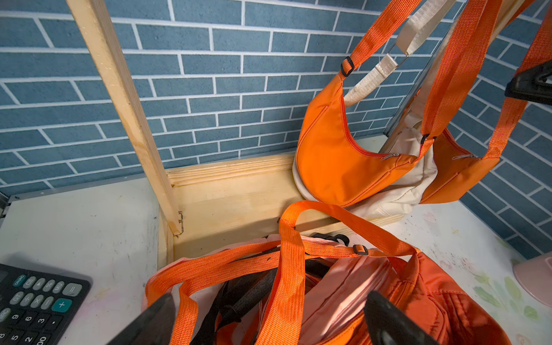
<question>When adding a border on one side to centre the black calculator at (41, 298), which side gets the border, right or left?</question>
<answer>left</answer>
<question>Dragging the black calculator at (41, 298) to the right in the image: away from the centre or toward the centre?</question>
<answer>toward the centre</answer>
